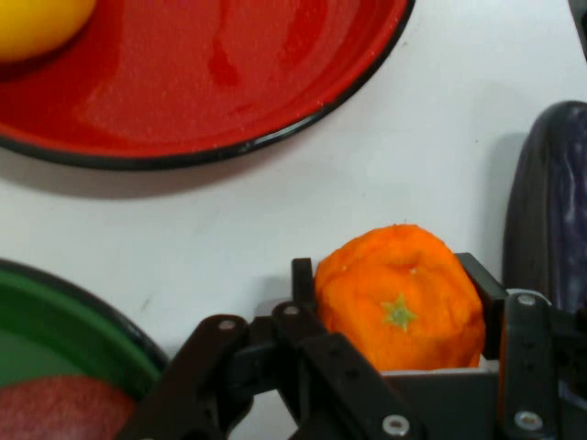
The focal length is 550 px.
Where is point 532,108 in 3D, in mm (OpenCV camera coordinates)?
(123, -57, 289)

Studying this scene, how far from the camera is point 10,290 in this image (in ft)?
0.619

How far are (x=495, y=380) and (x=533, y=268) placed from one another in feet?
0.404

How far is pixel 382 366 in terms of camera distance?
0.148m

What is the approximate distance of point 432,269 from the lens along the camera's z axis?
16.8cm

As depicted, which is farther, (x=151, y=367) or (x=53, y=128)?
(x=53, y=128)

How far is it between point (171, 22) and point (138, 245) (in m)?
0.118

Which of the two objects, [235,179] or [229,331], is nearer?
[229,331]

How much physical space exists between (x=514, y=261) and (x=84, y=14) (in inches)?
8.59

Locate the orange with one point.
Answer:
(402,299)

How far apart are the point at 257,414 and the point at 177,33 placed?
186 millimetres

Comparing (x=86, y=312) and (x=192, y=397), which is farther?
(x=86, y=312)

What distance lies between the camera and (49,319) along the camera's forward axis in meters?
0.194

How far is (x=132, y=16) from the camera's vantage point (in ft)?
0.920

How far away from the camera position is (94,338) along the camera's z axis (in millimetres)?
193

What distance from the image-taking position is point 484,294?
0.531ft

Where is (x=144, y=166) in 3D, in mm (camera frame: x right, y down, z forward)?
(-58, -21, 217)

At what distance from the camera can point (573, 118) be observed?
0.240 m
